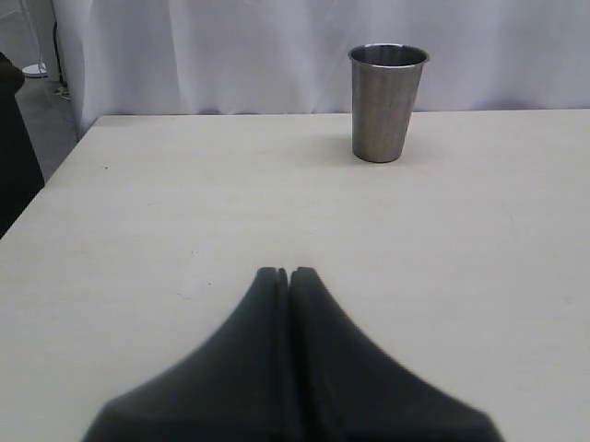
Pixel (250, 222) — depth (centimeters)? 44.9
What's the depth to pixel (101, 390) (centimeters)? 29.4
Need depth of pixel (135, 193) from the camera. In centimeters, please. 49.1
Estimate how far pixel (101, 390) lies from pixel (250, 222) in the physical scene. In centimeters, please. 20.1
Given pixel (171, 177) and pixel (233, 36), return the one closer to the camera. pixel (171, 177)
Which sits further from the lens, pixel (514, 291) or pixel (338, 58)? pixel (338, 58)
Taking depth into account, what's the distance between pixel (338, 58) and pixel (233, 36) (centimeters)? 14.8
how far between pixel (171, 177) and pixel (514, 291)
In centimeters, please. 36.6
